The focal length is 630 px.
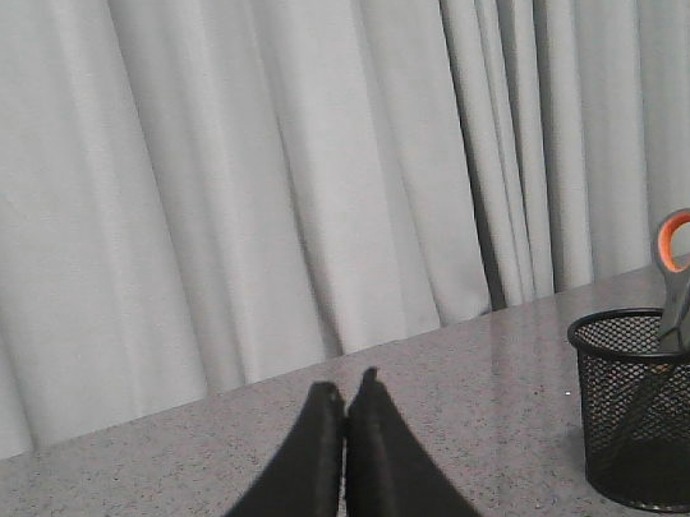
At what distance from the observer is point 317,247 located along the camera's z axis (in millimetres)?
684

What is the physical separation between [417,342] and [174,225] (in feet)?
0.959

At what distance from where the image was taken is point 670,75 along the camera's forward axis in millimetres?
897

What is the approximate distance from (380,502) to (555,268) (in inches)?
33.92

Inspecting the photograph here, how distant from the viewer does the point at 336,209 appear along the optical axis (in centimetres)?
67.1

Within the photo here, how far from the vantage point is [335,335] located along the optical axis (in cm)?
70.3

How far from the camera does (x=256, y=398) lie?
60.6cm

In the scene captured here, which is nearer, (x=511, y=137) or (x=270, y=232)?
(x=270, y=232)

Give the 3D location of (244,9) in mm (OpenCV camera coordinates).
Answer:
(-98, -243, 613)

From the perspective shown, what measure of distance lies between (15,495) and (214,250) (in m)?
0.261

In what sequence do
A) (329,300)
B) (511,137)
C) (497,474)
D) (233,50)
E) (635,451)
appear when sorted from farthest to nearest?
1. (511,137)
2. (329,300)
3. (233,50)
4. (497,474)
5. (635,451)

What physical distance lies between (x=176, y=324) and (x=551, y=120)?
551mm

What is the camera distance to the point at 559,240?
0.876 meters

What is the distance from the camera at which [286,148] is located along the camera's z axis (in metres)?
0.668

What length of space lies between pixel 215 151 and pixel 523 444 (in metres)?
0.368

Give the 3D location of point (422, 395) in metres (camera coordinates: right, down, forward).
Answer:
(0.070, 0.123, 0.571)

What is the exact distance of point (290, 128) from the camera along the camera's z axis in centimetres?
66.0

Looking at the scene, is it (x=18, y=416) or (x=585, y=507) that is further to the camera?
(x=18, y=416)

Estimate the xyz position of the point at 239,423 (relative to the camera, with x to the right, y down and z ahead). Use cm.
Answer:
(-9.2, 14.4, 55.7)

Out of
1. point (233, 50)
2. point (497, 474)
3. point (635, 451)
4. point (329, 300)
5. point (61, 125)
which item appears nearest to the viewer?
point (635, 451)

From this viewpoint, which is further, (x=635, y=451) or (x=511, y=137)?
(x=511, y=137)

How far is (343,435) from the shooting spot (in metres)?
0.093

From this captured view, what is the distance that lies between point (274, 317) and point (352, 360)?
0.098m
